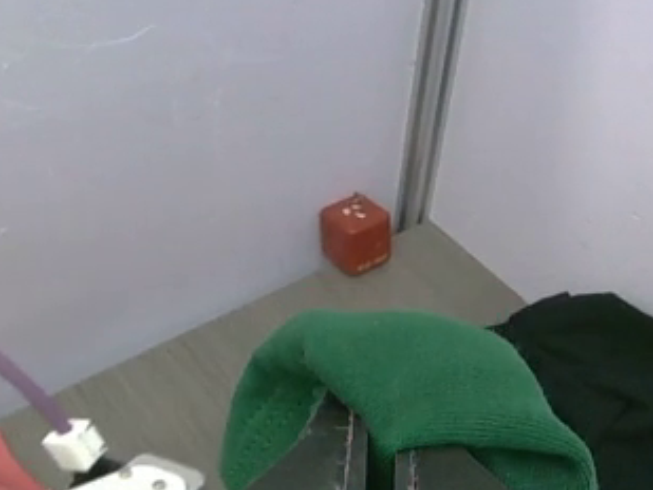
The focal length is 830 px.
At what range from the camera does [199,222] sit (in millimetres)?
758

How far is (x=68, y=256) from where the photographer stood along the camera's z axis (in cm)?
69.0

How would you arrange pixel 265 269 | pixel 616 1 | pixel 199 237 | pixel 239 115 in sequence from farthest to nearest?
pixel 265 269, pixel 199 237, pixel 239 115, pixel 616 1

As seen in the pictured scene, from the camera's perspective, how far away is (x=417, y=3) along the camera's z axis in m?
0.76

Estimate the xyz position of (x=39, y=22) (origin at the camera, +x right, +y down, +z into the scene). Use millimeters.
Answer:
(-185, -144, 562)

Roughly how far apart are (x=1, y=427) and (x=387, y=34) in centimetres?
48.1

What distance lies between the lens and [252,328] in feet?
2.65

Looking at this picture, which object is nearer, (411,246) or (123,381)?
(123,381)

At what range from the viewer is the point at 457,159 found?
0.86 m

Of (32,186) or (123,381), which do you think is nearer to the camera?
(32,186)

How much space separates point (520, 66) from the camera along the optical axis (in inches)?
28.96

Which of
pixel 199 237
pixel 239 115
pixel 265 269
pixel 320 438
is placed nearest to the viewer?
pixel 320 438

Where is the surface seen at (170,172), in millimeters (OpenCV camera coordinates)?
(-127, -59, 701)

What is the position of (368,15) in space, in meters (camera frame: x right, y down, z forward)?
(0.038, -0.199, 0.733)

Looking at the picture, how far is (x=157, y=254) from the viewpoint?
74.7 cm

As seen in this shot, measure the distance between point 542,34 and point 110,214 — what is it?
39.0 cm

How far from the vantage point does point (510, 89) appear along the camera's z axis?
0.76 meters

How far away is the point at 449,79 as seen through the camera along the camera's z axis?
81.5 centimetres

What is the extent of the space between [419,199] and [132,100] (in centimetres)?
37.5

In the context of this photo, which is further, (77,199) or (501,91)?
(501,91)

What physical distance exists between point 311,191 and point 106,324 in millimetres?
230

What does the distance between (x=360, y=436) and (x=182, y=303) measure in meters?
0.70

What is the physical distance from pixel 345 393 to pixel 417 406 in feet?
0.04
